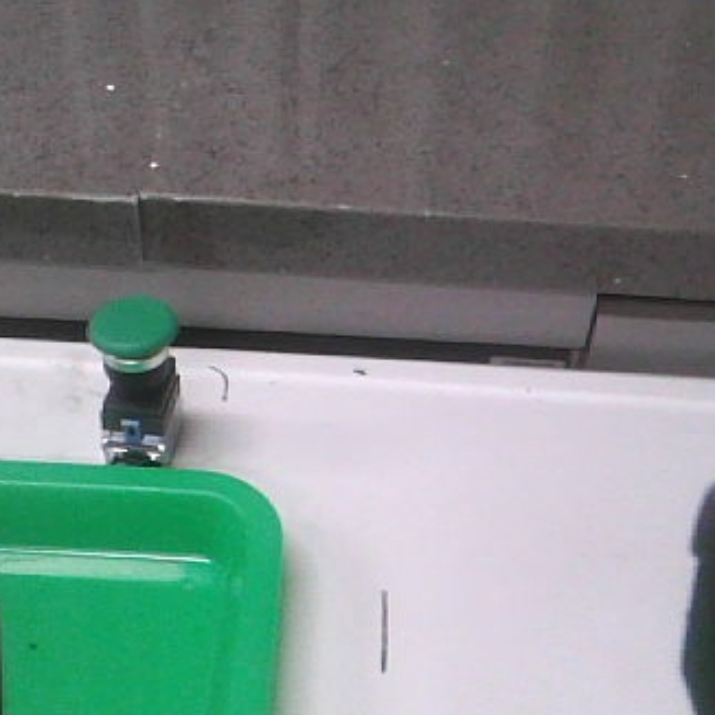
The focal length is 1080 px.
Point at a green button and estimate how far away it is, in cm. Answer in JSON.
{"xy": [134, 325], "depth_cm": 46.3}
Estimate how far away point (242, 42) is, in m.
0.646
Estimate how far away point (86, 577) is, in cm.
44.7
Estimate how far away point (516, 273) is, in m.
0.520
